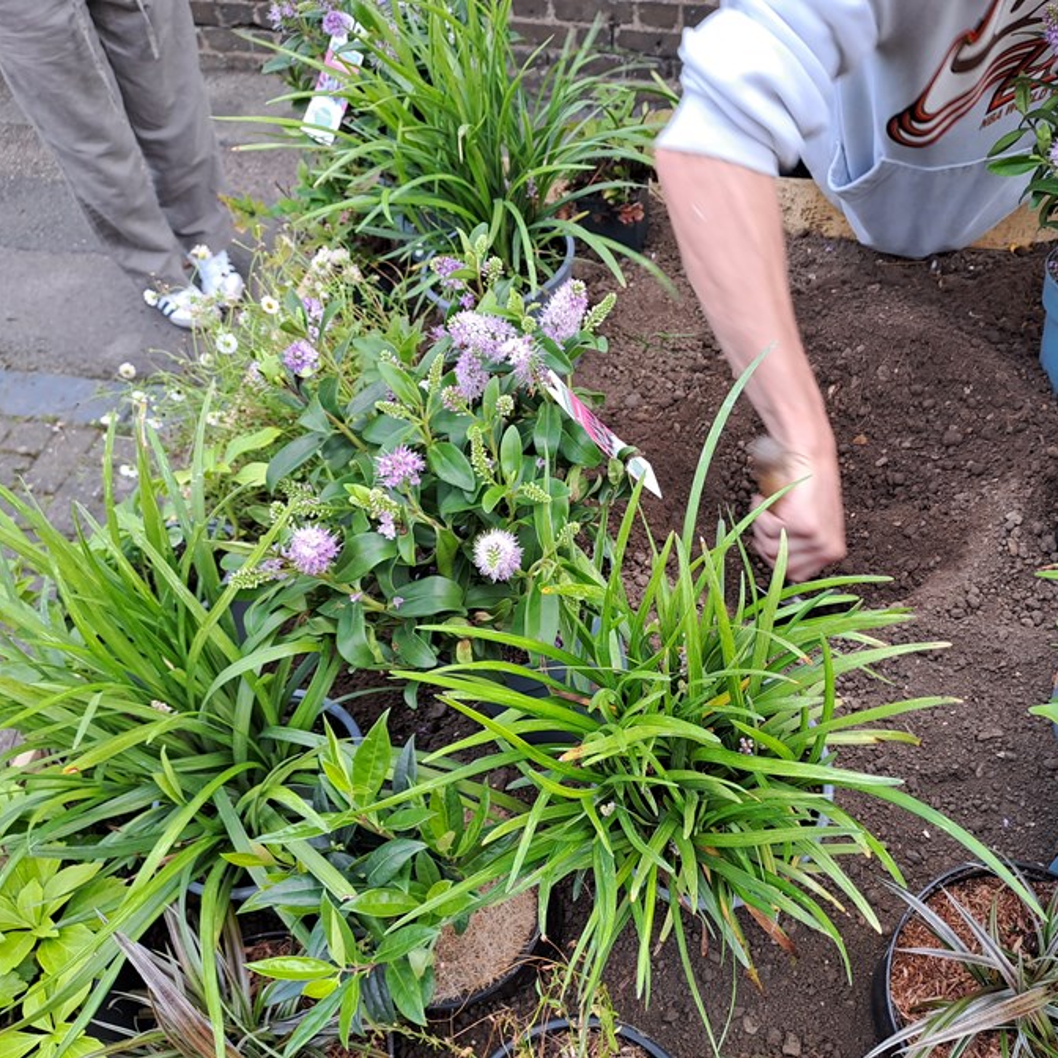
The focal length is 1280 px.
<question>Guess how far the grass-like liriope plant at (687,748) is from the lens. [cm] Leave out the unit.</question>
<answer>90.8</answer>
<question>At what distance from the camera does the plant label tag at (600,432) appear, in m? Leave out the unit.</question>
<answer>0.983</answer>
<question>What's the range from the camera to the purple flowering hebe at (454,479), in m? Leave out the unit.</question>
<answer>0.938</answer>
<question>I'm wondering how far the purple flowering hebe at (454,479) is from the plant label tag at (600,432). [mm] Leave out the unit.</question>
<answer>123</answer>
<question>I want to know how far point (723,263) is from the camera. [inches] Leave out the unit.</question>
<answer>37.2</answer>
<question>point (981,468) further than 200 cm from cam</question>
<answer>no</answer>
